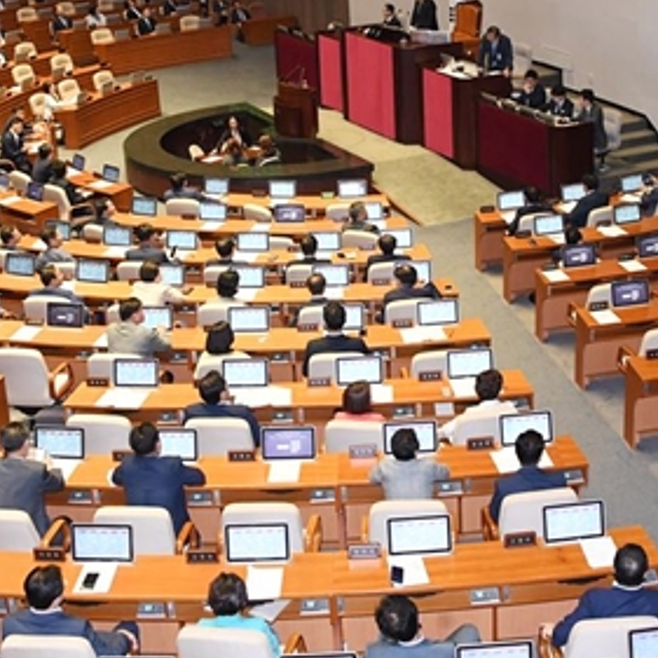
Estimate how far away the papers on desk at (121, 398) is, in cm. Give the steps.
Endpoints: (96, 402), (153, 390)
Physical size ≈ 42.9 cm
Size in pixels = √((153 − 96)² + (402 − 390)²) = 58 px
Focal length ≈ 1370 px
Distance = focal length × physical size / size in pixels = 1370 × 42.9 / 58 = 1013.3 cm
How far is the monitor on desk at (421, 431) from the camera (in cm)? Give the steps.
Endpoints: (382, 436), (438, 436)
Physical size ≈ 37.1 cm
Size in pixels = 438 − 382 = 56 px
Distance = focal length × physical size / size in pixels = 1370 × 37.1 / 56 = 907.6 cm
